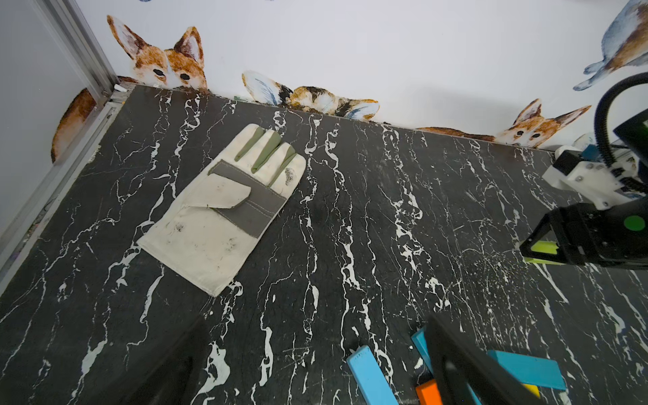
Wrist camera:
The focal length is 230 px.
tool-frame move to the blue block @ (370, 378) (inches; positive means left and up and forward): (-2.3, -7.6, 3.0)
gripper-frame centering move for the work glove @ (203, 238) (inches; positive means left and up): (5.9, -3.7)
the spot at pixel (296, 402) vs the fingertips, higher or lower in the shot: lower
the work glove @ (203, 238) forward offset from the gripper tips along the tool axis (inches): 7.2
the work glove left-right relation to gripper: left
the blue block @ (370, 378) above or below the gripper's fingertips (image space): below
